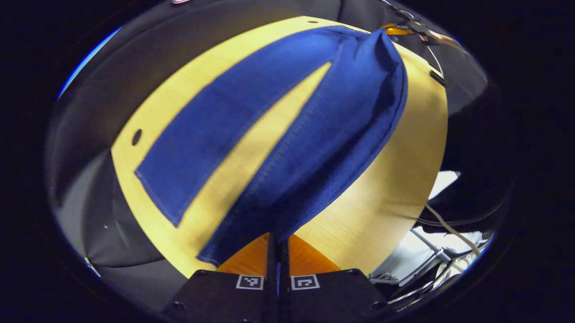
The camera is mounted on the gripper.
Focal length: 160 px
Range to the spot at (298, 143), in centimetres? Around 20.1 centimetres.
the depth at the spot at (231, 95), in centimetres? 22.8 centimetres.
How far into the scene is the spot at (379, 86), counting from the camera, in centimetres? I'd estimate 21.2 centimetres.
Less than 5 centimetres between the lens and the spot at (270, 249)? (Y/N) N.
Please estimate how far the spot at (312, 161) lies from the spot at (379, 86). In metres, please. My estimate is 0.204 metres.
